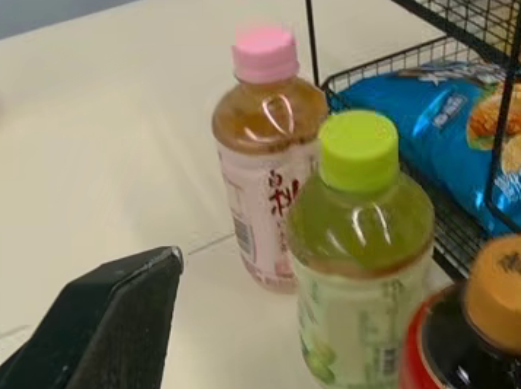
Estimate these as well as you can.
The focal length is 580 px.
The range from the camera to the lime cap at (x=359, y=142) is 20.7 centimeters.
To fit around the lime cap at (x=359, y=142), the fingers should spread 2.7 centimeters.
